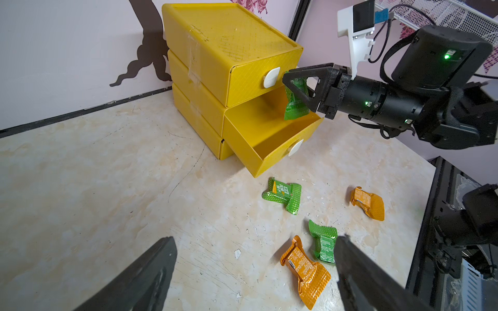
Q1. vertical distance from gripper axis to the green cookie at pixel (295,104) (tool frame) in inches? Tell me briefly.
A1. Target offset 0.5 inches up.

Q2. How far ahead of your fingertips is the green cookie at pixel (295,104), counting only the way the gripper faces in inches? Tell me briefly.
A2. 9.9 inches along the approach axis.

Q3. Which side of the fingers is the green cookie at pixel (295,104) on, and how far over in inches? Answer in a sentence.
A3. My estimate is 3.2 inches right.

